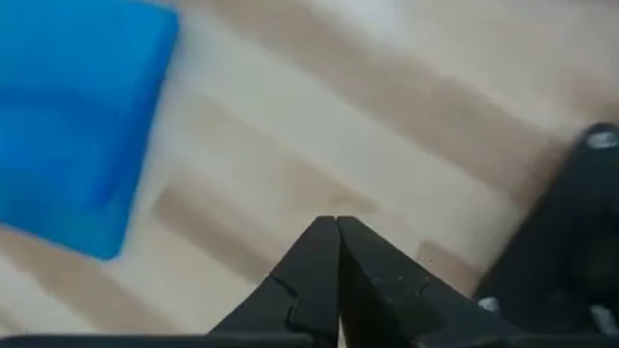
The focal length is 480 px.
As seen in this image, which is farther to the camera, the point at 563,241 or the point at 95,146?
the point at 95,146

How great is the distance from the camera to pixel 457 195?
11.39 inches

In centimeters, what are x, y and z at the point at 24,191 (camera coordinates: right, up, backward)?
(-18.6, -1.1, -30.8)

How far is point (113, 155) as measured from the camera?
11.40 inches

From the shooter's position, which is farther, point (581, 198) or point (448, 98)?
point (448, 98)

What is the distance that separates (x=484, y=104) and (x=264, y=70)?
13.4cm

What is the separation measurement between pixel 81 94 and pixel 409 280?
0.263m

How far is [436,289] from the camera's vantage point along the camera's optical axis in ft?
0.238

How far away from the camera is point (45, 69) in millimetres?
284

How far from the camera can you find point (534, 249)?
0.850 feet

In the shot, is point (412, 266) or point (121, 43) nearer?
point (412, 266)

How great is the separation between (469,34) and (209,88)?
0.162 metres

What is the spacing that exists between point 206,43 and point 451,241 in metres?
0.195

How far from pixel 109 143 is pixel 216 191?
72mm

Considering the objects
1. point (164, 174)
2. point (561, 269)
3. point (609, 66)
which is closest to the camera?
point (561, 269)

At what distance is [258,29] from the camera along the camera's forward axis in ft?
0.991

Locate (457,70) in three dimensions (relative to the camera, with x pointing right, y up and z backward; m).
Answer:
(0.086, 0.061, -0.285)

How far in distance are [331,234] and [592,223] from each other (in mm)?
198

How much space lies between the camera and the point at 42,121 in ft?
0.937

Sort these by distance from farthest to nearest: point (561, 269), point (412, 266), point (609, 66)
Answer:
point (609, 66)
point (561, 269)
point (412, 266)

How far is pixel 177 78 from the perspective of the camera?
1.024ft

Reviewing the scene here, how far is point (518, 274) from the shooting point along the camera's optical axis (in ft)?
0.856

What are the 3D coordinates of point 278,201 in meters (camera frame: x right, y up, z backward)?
(-0.019, -0.017, -0.306)
